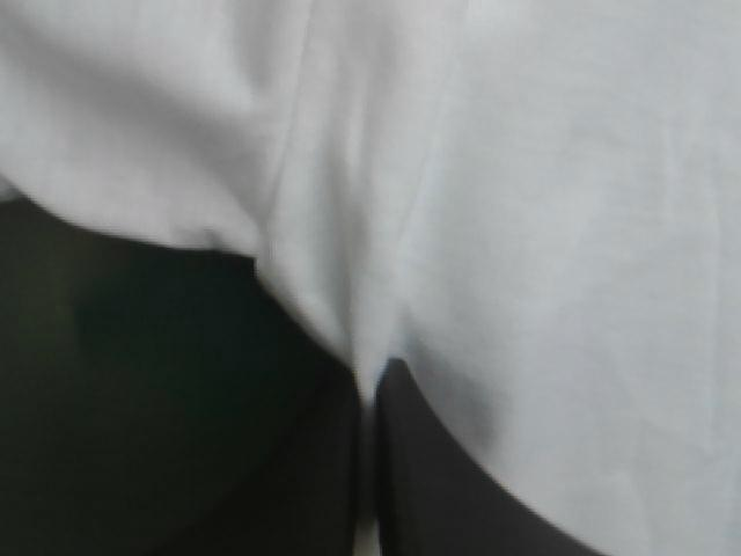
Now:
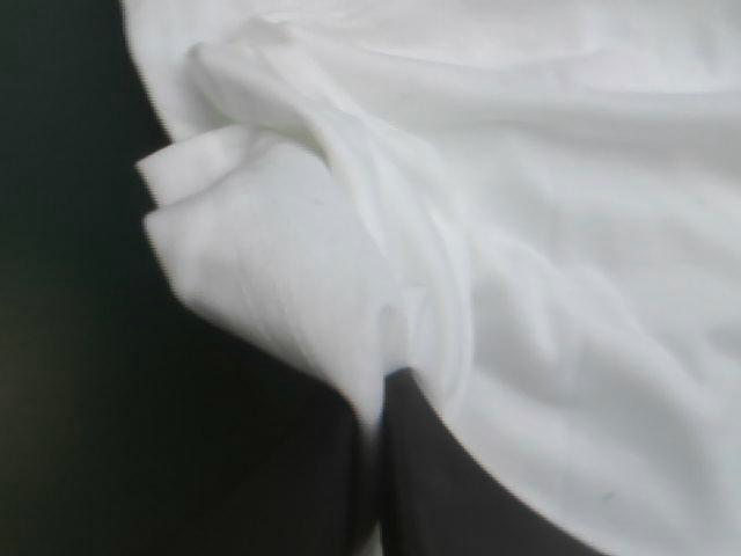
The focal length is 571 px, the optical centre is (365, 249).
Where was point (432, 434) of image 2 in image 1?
on the gripper
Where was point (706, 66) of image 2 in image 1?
out of view
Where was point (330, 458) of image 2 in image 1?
on the gripper
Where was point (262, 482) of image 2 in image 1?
on the gripper
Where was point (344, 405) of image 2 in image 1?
on the gripper
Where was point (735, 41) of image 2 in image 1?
out of view
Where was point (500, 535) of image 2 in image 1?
on the gripper
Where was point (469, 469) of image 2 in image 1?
on the gripper
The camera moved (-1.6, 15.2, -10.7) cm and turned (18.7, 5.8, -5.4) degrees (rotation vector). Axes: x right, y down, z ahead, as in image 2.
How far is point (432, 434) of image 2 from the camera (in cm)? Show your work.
In image 1: it moves with the camera, so can't triangulate
Estimated depth ≈ 8.7 cm
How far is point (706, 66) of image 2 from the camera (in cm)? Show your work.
In image 1: out of view, so can't triangulate
Estimated depth ≈ 22.9 cm
